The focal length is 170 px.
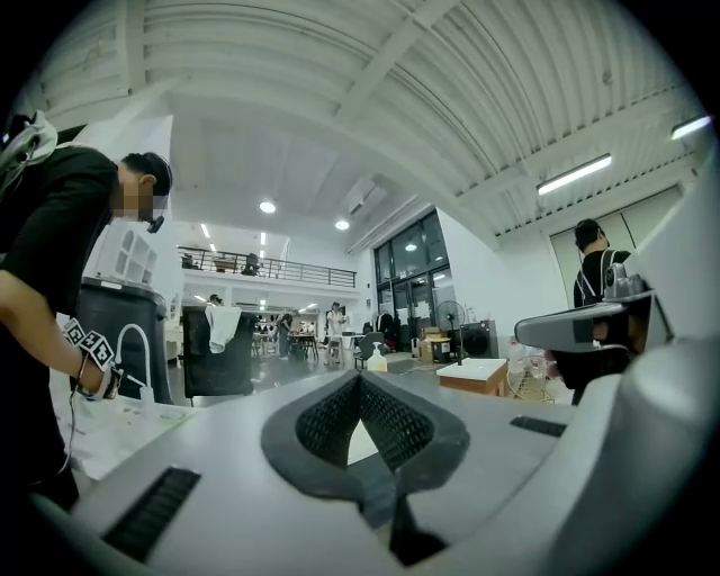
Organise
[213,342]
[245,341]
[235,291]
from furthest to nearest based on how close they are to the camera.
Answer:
[235,291] → [245,341] → [213,342]

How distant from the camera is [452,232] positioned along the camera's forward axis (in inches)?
164.73

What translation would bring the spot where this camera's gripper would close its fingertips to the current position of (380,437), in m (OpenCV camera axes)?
(0.005, 0.033, -0.032)

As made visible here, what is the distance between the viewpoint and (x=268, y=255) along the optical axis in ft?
20.292

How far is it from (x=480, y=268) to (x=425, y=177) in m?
2.888

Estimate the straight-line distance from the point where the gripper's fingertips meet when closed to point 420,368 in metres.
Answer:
3.916

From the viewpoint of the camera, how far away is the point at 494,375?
1016 millimetres

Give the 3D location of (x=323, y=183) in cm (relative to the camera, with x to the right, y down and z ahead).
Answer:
(-105.5, -322.8, 475.9)

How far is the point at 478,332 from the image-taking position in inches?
113.82

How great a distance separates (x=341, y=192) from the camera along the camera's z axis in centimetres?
518.2

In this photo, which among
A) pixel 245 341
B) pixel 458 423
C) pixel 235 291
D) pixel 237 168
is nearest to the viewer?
pixel 458 423

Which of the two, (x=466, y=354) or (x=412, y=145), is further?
(x=466, y=354)

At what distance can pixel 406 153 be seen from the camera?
153.9 centimetres

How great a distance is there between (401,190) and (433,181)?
12.618 feet

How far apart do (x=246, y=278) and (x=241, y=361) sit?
537.5cm

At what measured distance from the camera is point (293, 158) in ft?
12.427

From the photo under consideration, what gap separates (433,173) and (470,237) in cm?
272.1

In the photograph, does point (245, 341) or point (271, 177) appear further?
point (271, 177)

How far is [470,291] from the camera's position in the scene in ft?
11.970

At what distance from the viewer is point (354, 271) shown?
311.74 inches

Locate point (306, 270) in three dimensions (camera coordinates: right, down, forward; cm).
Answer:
(-208.8, -69.3, 679.6)

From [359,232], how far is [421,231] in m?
2.718

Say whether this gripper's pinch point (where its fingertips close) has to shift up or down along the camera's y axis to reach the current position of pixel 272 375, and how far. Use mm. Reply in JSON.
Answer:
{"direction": "down", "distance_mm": 1654}

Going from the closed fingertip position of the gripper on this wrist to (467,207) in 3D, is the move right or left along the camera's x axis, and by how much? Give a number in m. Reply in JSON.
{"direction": "right", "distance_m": 1.730}

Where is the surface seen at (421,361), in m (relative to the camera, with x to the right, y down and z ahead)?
(1.608, 1.875, 3.927)

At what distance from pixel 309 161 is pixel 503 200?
4620 millimetres

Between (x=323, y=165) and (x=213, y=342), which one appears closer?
(x=213, y=342)
